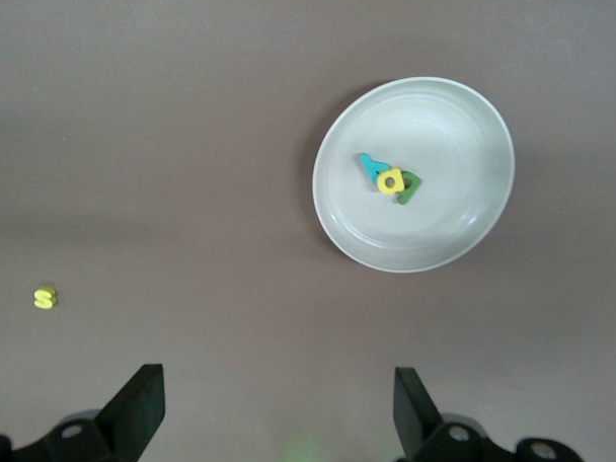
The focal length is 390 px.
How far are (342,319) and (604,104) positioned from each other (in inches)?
13.89

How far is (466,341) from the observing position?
1.619 ft

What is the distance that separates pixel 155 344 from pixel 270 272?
0.180 meters

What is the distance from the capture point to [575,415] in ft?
1.798

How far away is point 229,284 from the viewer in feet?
1.490

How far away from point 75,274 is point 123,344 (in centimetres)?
10.8

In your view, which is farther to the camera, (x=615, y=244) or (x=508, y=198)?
(x=615, y=244)

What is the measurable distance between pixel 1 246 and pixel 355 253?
389 mm

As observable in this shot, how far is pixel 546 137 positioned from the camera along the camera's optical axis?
393 millimetres

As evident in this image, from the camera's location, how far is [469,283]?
0.459 m

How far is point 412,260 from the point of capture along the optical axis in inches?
16.86

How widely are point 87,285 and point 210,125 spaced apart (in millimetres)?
241

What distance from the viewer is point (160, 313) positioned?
46.9cm

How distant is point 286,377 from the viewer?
512 millimetres

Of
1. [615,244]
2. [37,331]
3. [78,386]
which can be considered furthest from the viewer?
[78,386]

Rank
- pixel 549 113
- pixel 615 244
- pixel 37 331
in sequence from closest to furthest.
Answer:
pixel 549 113, pixel 615 244, pixel 37 331

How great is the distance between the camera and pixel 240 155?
1.294ft

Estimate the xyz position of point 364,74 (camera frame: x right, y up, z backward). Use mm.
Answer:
(53, 146, -366)

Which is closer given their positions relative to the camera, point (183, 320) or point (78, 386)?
point (183, 320)

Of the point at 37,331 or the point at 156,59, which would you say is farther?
the point at 37,331

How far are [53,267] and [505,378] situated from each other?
57.9 cm

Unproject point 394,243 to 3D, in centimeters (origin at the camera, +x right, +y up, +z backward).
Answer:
(9.5, -1.4, -43.0)

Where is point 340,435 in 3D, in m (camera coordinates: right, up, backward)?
(0.047, -0.293, -0.558)
